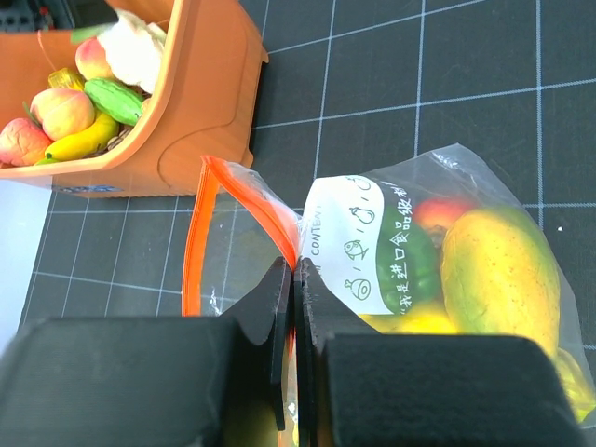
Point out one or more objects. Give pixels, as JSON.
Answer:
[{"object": "green pepper", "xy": [409, 270]}, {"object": "orange zipper", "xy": [197, 233]}, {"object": "yellow mango", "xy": [499, 270]}]

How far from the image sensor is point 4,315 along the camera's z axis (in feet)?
2.031

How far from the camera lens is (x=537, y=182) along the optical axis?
304mm

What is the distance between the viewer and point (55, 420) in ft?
0.105

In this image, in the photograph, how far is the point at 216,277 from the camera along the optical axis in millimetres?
446

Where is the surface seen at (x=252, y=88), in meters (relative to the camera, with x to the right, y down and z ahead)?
(-0.055, -0.160, 0.432)

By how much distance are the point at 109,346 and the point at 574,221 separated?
345mm

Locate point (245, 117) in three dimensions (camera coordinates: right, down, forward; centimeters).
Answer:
(-6.2, -12.1, 41.9)

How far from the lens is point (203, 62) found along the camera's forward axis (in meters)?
0.346

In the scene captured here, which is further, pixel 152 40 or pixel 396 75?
pixel 152 40

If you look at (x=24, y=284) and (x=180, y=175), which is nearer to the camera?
(x=180, y=175)

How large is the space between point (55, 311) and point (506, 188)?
25.51 inches

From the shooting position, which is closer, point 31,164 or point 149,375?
point 149,375

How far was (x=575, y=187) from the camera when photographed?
291 mm

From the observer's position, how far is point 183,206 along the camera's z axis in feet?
1.618

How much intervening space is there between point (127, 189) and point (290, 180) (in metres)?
0.206

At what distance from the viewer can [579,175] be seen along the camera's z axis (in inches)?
11.46

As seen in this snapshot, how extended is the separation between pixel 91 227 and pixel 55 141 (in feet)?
0.471
